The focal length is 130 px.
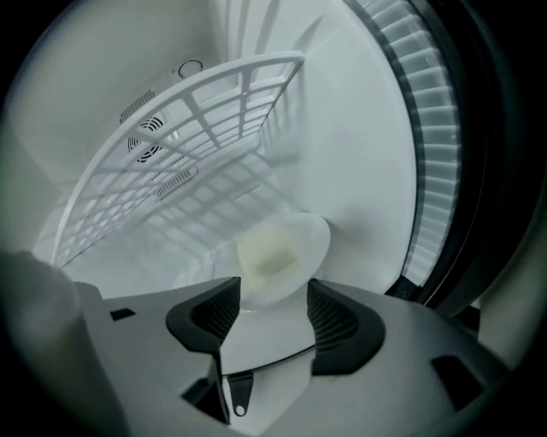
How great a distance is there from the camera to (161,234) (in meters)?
0.21

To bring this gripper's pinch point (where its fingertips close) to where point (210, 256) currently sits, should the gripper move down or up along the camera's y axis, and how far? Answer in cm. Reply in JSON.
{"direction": "down", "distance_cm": 2.7}

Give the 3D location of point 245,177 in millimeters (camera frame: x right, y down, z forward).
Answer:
(-50, -71, 220)

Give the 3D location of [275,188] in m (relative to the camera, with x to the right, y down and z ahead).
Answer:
(0.003, -0.055, 0.239)

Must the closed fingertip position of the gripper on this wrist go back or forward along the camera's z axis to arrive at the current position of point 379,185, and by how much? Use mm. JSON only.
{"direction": "back", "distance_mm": 44}

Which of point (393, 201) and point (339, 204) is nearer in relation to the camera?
point (393, 201)

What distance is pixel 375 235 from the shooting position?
3.31 inches

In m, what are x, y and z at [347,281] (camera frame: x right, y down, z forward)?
(0.065, 0.056, 0.098)

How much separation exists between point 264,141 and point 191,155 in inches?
4.28

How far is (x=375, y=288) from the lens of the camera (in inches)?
3.22

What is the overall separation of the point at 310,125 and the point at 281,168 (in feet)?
0.33

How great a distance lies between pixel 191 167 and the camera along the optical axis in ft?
0.63

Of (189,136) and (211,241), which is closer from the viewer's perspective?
(189,136)

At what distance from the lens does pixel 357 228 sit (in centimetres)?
10.1

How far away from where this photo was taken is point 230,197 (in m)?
0.22

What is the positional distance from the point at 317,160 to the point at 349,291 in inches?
3.95

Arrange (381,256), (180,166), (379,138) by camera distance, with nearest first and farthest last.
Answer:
(379,138) < (381,256) < (180,166)

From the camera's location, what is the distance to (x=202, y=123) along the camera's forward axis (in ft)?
0.28

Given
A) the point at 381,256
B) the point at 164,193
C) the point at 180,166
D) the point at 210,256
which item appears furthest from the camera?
the point at 210,256

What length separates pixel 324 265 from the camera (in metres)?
0.12

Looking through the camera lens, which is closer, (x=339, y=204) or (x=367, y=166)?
(x=367, y=166)

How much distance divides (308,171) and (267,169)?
118mm

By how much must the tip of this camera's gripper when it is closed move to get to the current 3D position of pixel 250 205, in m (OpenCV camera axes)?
(-0.036, -0.076, 0.131)

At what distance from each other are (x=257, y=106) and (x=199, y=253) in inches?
10.40

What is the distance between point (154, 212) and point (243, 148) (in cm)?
20.3

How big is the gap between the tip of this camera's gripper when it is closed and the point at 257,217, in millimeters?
153

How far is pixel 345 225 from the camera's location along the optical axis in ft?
0.38
